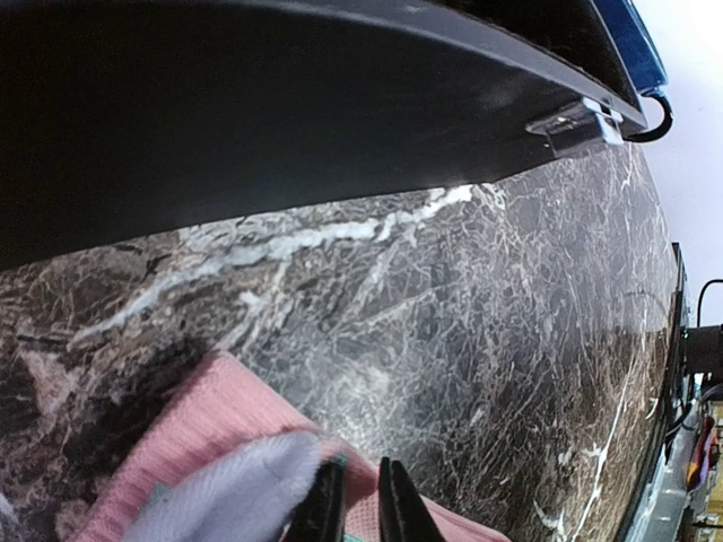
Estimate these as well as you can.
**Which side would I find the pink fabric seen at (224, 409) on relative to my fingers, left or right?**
Left.

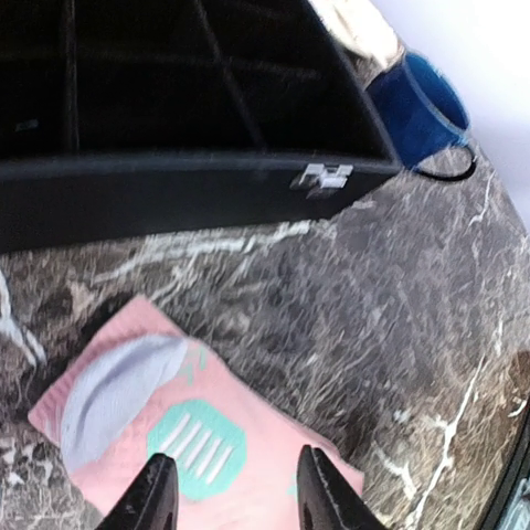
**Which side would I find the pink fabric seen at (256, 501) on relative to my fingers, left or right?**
Right.

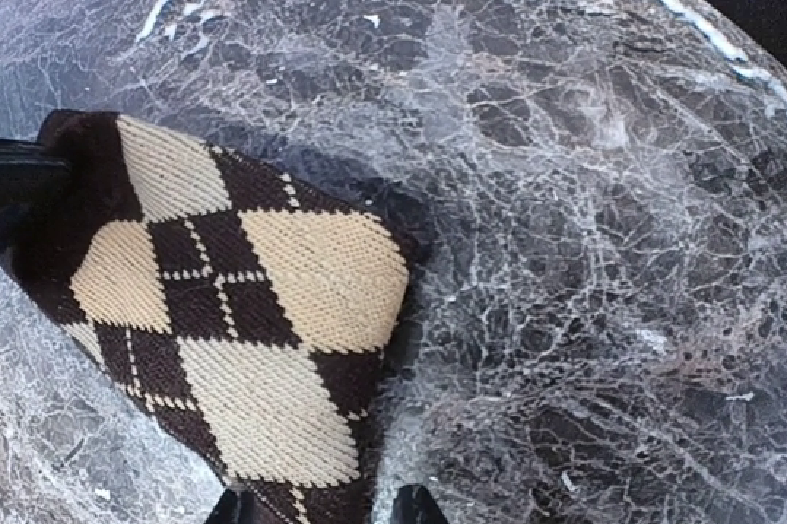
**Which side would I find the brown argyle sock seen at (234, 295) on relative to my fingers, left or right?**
Left.

